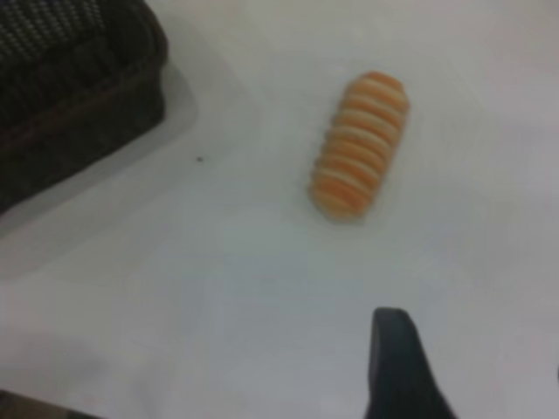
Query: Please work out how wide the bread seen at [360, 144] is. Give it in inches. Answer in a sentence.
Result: A grasp on the bread seen at [360, 144] requires a jaw opening of about 2.5 in.
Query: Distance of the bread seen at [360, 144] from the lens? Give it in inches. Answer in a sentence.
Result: The z-distance from the camera to the bread seen at [360, 144] is 18.3 in.
